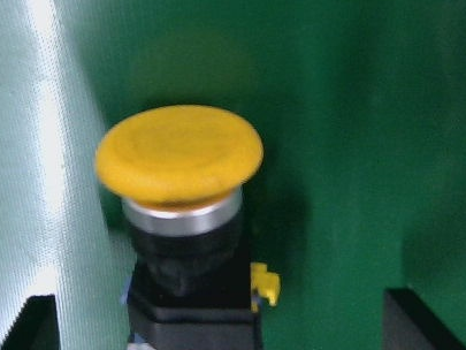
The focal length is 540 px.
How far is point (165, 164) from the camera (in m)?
0.122
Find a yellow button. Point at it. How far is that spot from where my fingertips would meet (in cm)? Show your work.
Where the fingertips would meet: pixel (216, 303), depth ≈ 16.0 cm
Yellow button: pixel (181, 153), depth ≈ 12.5 cm
Forward = object depth - fingertip depth = 12.5 - 16.0 = -3.5 cm
Right of the fingertips ≈ -1.1 cm
Down from the fingertips ≈ -4.8 cm
Distance = √(forward² + right² + down²) = √((-3.5)² + (-1.1)² + (-4.8)²) = 6.0 cm
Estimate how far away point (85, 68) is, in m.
0.138
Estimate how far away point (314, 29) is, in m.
0.127
